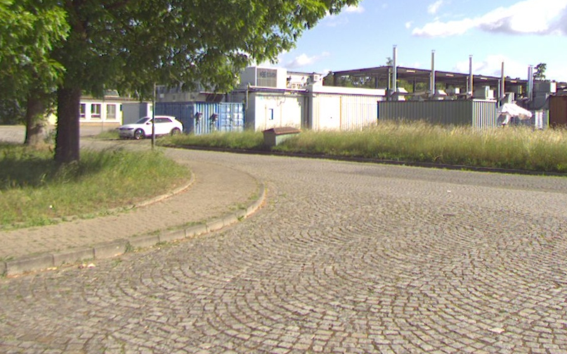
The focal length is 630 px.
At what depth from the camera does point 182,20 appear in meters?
11.1

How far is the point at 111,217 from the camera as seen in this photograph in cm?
889

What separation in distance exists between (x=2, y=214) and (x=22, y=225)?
1.19 feet

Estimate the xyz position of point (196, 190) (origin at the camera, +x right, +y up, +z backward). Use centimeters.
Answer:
(-167, -25, -1227)

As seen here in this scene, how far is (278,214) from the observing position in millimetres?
10131

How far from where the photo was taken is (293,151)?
2861 cm

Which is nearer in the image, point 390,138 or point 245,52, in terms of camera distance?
point 245,52

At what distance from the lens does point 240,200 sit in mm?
11125

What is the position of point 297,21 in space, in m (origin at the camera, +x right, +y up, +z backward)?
(0.30, 3.10, -12.83)

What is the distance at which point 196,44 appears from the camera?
12.7m

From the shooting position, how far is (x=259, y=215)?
10.2 m

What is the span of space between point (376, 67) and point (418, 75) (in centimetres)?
735

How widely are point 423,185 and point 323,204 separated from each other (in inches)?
157

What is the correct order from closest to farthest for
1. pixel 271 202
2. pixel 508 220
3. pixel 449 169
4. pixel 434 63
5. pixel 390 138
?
1. pixel 508 220
2. pixel 271 202
3. pixel 449 169
4. pixel 390 138
5. pixel 434 63

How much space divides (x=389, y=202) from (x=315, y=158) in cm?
1330

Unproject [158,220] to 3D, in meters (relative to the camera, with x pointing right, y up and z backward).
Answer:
(-1.71, -0.56, -8.75)

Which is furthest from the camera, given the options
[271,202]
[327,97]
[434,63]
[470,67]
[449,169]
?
[470,67]

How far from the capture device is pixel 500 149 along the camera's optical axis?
21898 mm

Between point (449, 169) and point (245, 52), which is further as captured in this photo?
point (449, 169)

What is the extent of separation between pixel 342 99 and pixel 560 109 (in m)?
30.7

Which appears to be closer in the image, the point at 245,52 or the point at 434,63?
the point at 245,52

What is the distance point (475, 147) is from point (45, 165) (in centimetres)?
1519

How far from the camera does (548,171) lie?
1964cm
